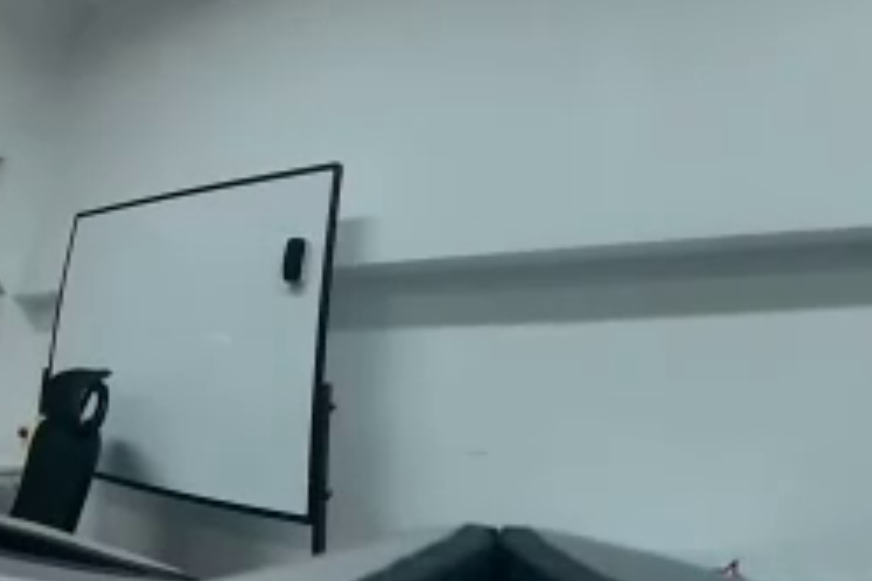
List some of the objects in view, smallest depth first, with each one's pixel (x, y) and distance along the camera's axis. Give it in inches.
- black office chair: [64, 453]; 41.1 in
- whiteboard: [204, 309]; 53.7 in

